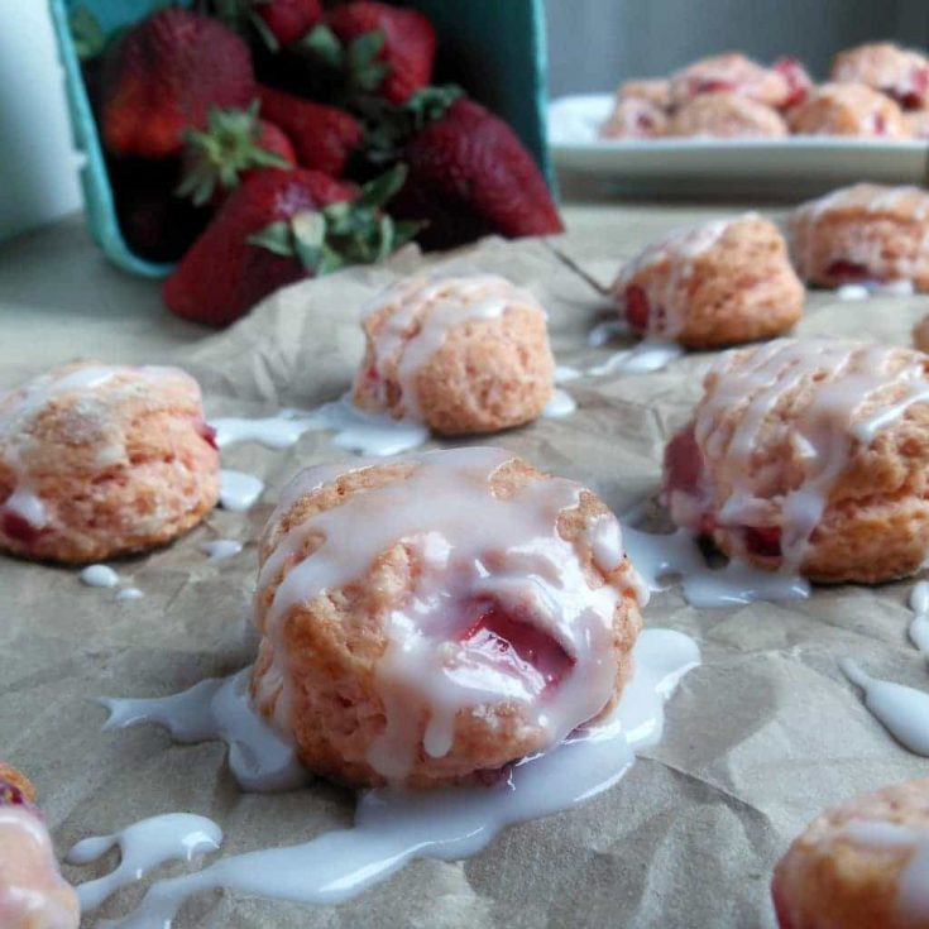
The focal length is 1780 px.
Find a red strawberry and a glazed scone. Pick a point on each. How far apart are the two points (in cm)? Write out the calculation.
Red strawberry: pixel (281, 239), depth: about 35.4 cm
Glazed scone: pixel (437, 614), depth: about 20.4 cm
Gap in the image plane: about 7.0 cm
Depth gap = 35.4 - 20.4 = 15.0 cm
Distance = sqrt(gap in the image plane^2 + depth gap^2) = sqrt(7.0^2 + 15.0^2) = 16.6 cm
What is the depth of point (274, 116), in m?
0.397
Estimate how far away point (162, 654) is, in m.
0.233
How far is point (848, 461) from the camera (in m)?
0.239
